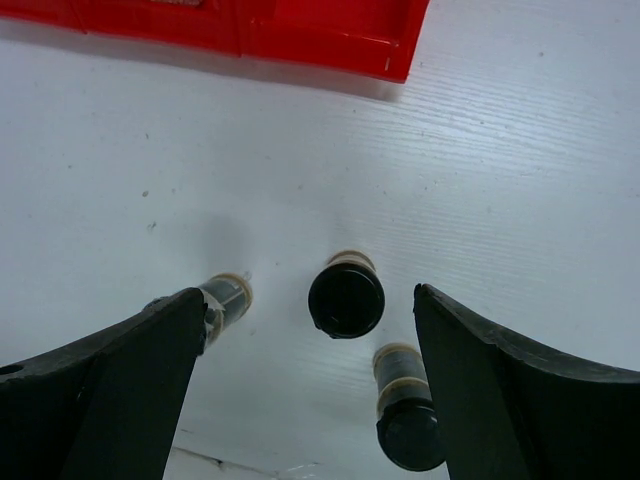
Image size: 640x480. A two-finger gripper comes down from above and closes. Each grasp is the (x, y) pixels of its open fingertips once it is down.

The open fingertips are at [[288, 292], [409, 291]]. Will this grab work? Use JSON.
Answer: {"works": true}

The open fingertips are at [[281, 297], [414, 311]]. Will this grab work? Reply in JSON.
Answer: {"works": true}

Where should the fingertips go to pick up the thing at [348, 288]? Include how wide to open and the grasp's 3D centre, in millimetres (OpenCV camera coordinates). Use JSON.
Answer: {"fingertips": [[296, 283], [401, 301]], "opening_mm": 63, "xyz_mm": [15, 29, 233]}

